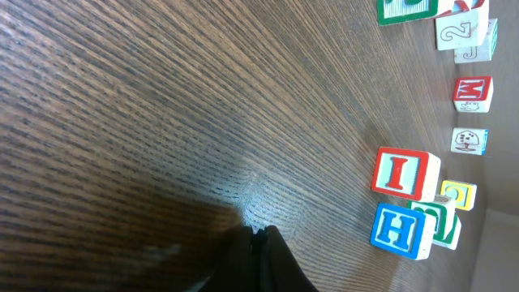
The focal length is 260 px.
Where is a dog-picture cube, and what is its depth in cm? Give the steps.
Position in the image: (469, 138)
Endpoints: (468, 154), (470, 128)
Span in pixels = √((470 − 468)² + (154 − 128)²) = 26 px
Real span ≈ 3.0 cm
Distance = focal length × real span ÷ span in pixels = 260 × 3.0 ÷ 26 = 30.0 cm
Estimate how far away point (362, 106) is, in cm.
14.8
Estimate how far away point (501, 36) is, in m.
0.312
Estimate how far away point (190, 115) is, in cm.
7.7
